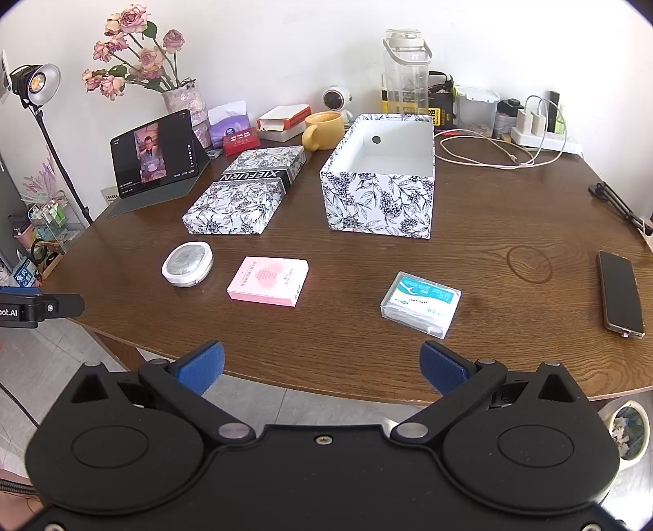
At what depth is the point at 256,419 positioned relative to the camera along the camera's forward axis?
923mm

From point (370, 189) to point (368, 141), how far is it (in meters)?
0.260

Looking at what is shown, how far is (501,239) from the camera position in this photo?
384 mm

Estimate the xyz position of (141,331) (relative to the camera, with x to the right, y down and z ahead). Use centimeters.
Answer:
(-25.7, 9.0, 36.8)

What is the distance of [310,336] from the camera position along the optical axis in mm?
329

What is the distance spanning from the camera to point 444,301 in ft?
0.995

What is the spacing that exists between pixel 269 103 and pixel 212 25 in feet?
1.064

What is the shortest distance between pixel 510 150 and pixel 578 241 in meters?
0.319

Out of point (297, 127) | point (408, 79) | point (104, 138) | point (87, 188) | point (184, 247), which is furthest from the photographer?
point (87, 188)

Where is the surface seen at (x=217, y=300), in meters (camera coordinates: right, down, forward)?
(-0.141, 0.043, 0.389)

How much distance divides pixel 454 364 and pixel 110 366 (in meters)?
1.571

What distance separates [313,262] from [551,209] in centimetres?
42.3

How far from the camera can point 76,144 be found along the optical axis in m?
1.059

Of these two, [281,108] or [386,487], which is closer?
[386,487]

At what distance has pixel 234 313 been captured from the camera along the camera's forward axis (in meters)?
0.369

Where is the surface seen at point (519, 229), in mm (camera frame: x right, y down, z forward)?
(297, -58, 391)

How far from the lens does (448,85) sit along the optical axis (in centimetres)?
61.1

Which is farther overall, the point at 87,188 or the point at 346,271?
the point at 87,188

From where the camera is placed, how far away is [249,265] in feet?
1.311

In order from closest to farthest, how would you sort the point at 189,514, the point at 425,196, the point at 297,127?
the point at 189,514 < the point at 425,196 < the point at 297,127

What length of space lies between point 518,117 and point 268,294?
2.334 ft

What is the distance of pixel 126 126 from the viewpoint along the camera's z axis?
37.62 inches

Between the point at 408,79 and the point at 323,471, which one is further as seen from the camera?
the point at 408,79
